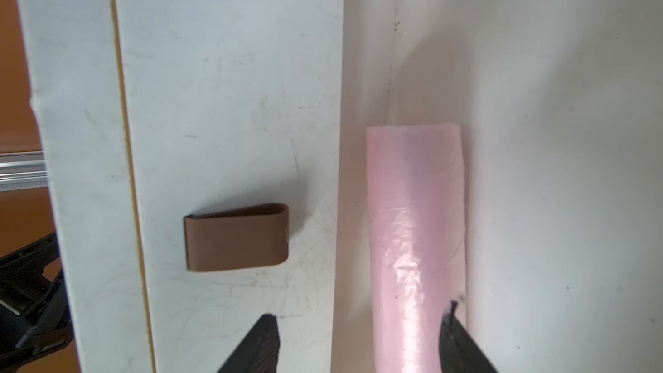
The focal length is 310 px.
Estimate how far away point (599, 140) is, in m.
0.115
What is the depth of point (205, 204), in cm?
11.2
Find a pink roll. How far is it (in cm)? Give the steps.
Position in the image: (414, 155)
Endpoints: (371, 268), (464, 265)
Size in the image = √((464 − 371)² + (268 − 265)²) = 93 px
Actual size ≈ 4.7 cm
Distance = focal length × actual size / size in the image = 310 × 4.7 / 93 = 15.7 cm
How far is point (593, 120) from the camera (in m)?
0.115
